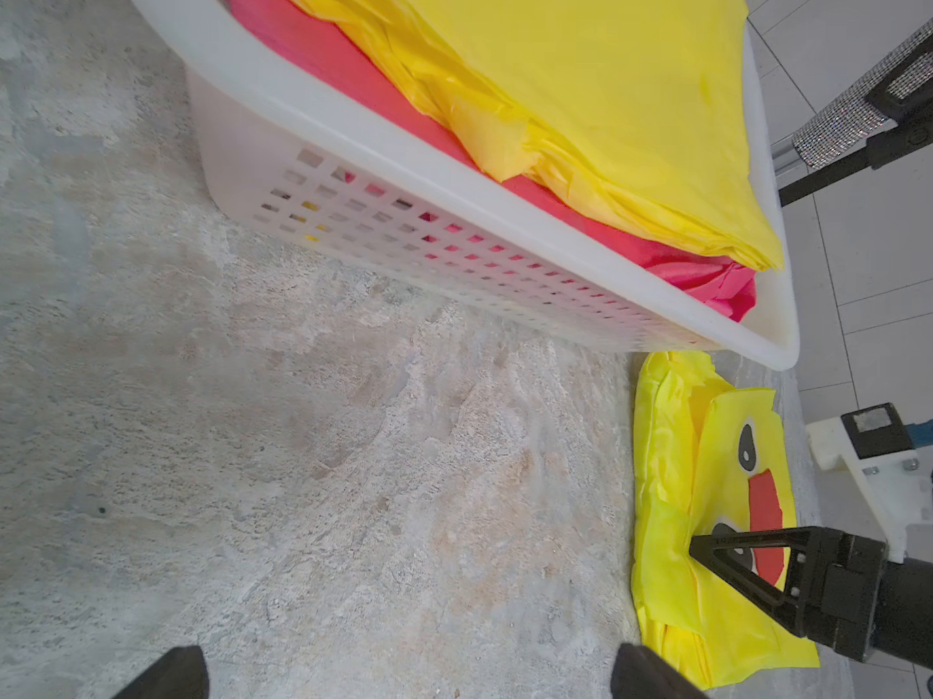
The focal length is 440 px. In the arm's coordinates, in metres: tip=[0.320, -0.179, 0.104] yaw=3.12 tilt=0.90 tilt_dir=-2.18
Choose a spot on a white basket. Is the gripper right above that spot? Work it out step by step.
White basket: at (419, 219)
Spot straight below the gripper: (276, 595)
Error right in the picture ≈ 0.014 m
Error up in the picture ≈ 0.117 m
Picture right, in the arm's axes = (cos(yaw), sin(yaw)) = (cos(3.12), sin(3.12)) = (-1.000, 0.022)
Picture up, in the arm's axes = (-sin(yaw), cos(yaw)) = (-0.022, -1.000)
Move = error right · picture right + error up · picture up = 0.014 · (-1.000, 0.022) + 0.117 · (-0.022, -1.000) = (-0.017, -0.117) m
Goal = tip + move = (0.320, -0.179) + (-0.017, -0.117) = (0.303, -0.296) m
Distance to move = √((-0.017)² + (-0.117)²) = 0.118 m
Lined up (within 0.02 m)? 0.118 ≥ 0.02, so no
